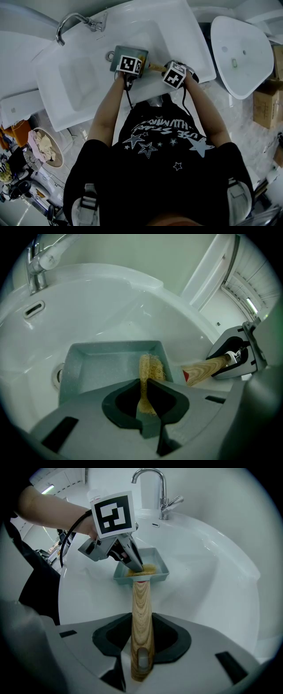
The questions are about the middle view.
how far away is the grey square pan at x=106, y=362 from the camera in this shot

13.3 centimetres.

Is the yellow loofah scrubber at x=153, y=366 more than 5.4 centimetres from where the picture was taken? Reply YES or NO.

YES.

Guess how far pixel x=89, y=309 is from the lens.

11.9 centimetres.

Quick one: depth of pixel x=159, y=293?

26.0 centimetres.

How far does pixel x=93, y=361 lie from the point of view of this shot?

12.8 centimetres.

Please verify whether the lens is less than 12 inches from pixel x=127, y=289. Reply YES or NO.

YES.

